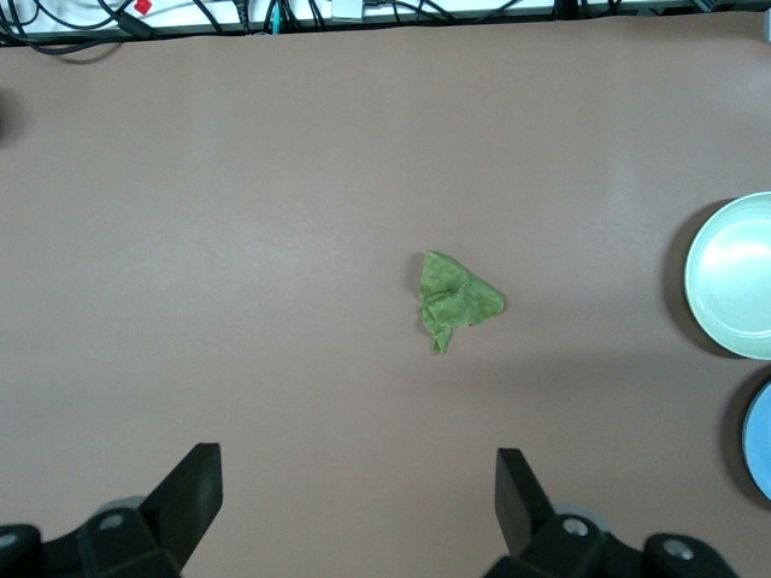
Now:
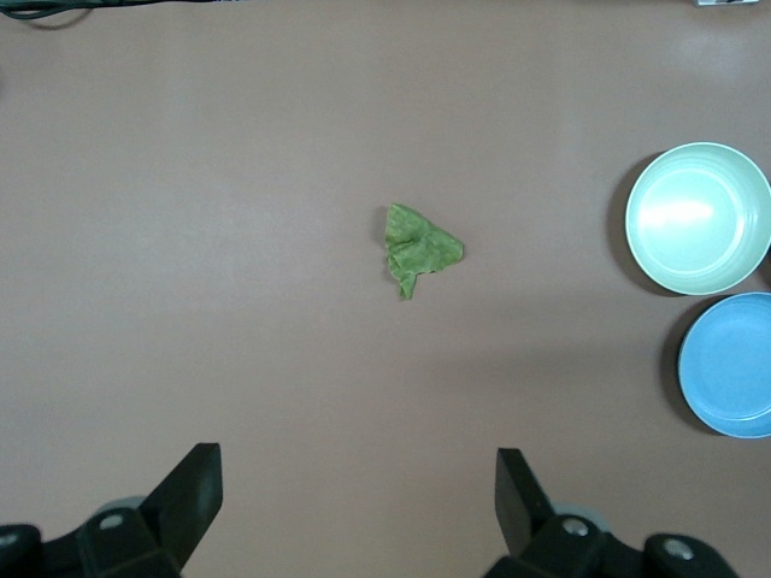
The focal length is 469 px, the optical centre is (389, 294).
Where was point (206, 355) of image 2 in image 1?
[224, 406]
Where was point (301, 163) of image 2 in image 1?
[332, 204]
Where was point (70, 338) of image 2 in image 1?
[83, 383]
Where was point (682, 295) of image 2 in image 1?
[746, 358]
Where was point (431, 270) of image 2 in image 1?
[469, 323]
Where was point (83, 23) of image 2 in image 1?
[113, 57]
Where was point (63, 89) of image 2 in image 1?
[89, 124]
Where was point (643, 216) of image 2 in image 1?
[705, 269]
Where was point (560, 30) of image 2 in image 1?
[615, 68]
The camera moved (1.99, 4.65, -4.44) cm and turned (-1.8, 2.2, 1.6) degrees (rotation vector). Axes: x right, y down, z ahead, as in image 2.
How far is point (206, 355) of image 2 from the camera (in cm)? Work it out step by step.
Match in image 1: (224, 406)
Lens distortion: small
With the camera's turn undone = (224, 406) rotated by (1.8, -2.2, -1.6) degrees = (208, 397)
Parallax in y = 397 − 355 = 42 px
Pixels from centre = 397 − 294 = 103 px
Depth = (focal length × move down − pixels from centre × move ahead) / parallax = (469 × 4.65 − 103 × (-4.44)) / 42 = (2180.85 − (-457.32)) / 42 = 2638.17 / 42 = 62.8 cm
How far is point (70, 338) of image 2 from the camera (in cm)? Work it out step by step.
Match in image 1: (83, 383)
Lens distortion: small
With the camera's turn undone = (83, 383) rotated by (1.8, -2.2, -1.6) degrees = (61, 379)
Parallax in y = 379 − 338 = 41 px
Pixels from centre = 379 − 294 = 85 px
Depth = (focal length × move down − pixels from centre × move ahead) / parallax = (469 × 4.65 − 85 × (-4.44)) / 41 = (2180.85 − (-377.4)) / 41 = 2558.25 / 41 = 62.4 cm
